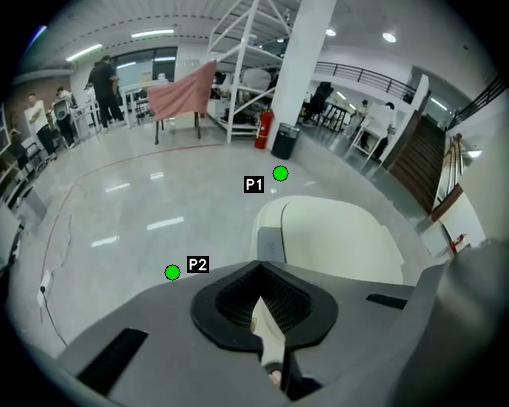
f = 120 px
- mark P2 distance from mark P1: 61 cm
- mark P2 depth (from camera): 23 cm
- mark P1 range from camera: 62 cm
